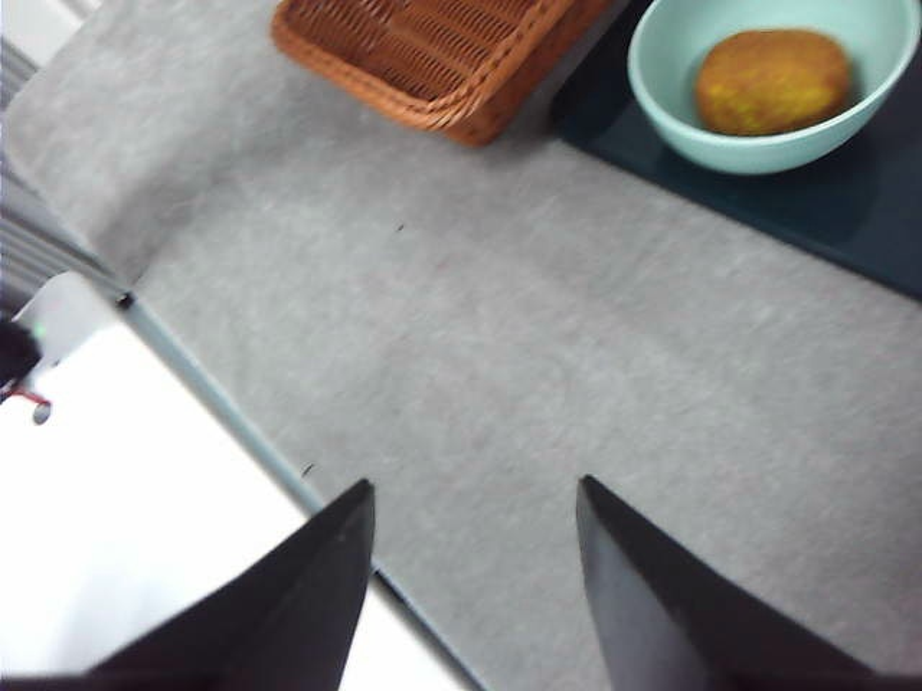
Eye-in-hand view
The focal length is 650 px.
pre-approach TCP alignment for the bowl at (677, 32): right 10.5 cm, up 10.0 cm
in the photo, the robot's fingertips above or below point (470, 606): above
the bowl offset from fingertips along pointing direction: 26.7 cm
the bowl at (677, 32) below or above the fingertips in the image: above
